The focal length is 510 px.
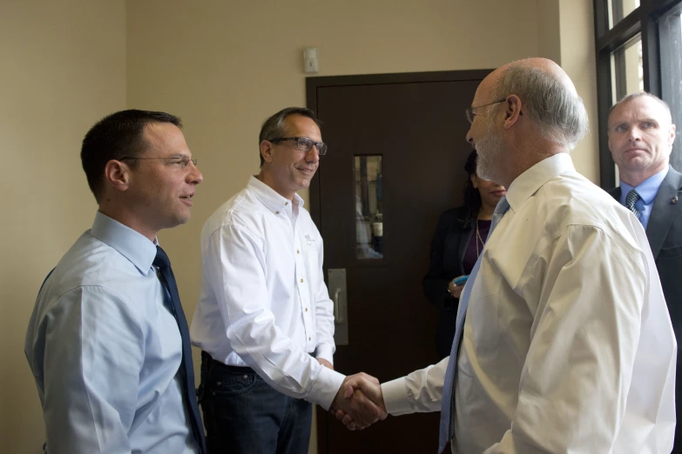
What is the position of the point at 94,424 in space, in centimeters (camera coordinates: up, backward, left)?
(-42, -108, 52)

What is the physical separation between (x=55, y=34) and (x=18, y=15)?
26cm

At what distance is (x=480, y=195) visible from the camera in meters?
2.74

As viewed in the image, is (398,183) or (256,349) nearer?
(256,349)

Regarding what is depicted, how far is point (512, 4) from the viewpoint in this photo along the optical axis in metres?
3.01

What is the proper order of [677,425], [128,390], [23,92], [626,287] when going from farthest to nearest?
[23,92] > [677,425] > [128,390] > [626,287]

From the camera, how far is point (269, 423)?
1.88 metres

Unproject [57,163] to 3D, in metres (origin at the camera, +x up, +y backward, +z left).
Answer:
(0.29, -2.30, 1.27)

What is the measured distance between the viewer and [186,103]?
10.2 feet

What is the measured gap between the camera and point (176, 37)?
313 centimetres

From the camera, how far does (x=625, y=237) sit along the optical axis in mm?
977

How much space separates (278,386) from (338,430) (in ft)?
4.51

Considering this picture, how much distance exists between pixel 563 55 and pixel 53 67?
2.48 meters

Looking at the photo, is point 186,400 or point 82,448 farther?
point 186,400

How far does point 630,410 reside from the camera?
107cm

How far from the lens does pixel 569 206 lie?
3.44 feet

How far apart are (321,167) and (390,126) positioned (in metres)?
0.48

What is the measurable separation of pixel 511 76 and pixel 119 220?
3.61 ft

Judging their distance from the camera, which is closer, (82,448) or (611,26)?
(82,448)

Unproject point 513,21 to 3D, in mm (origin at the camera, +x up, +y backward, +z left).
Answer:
(1208, -3006, -1012)

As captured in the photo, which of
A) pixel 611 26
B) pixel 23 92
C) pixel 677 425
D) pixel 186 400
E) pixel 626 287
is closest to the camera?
pixel 626 287

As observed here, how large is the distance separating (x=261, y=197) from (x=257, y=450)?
0.95 m

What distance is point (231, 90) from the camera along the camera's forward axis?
10.2ft
